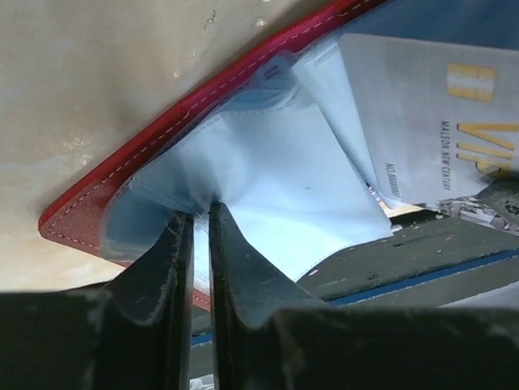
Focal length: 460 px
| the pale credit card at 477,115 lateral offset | Right 2.5in |
